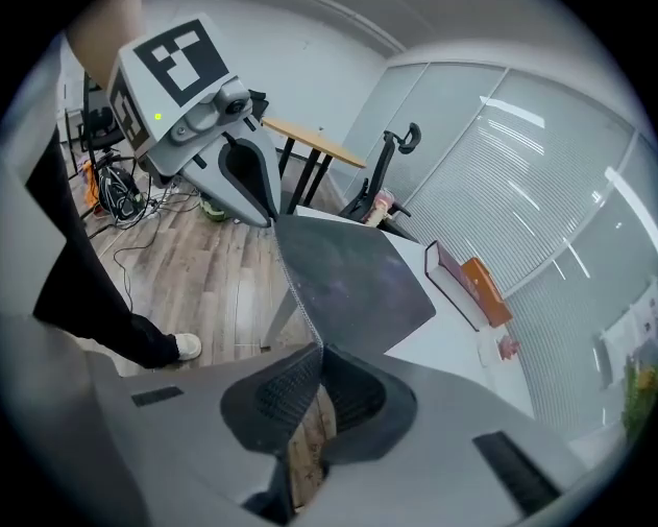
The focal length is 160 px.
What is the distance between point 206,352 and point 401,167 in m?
2.150

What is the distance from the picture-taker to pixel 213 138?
0.308ft

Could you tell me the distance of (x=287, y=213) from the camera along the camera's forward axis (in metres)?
1.455

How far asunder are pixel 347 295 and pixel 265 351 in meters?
0.777

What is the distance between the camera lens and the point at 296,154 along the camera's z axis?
107.60 inches

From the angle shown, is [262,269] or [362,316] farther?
[262,269]

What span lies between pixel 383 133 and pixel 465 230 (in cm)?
168.9

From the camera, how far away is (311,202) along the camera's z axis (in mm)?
1888

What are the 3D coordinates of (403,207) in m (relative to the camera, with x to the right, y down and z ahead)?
(0.712, -0.543, 1.391)

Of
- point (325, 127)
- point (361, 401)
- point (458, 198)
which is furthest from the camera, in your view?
point (325, 127)

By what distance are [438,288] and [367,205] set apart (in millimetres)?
743

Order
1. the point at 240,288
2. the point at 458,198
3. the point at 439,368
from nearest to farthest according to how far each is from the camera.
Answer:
1. the point at 439,368
2. the point at 240,288
3. the point at 458,198

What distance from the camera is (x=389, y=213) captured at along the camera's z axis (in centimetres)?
131.2

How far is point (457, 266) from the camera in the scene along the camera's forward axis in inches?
13.63

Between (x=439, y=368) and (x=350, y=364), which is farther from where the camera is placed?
(x=439, y=368)

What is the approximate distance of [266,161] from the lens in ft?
0.467

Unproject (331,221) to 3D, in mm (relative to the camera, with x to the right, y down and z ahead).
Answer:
(3, -69, 256)

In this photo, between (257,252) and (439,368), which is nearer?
(439,368)

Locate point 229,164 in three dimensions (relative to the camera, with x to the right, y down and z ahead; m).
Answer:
(-0.113, -0.115, 0.146)

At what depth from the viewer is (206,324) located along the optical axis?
0.653 metres

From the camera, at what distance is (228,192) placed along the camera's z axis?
4.74 inches

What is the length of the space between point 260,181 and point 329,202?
2.113 meters

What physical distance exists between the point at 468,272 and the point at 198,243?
4.851 feet
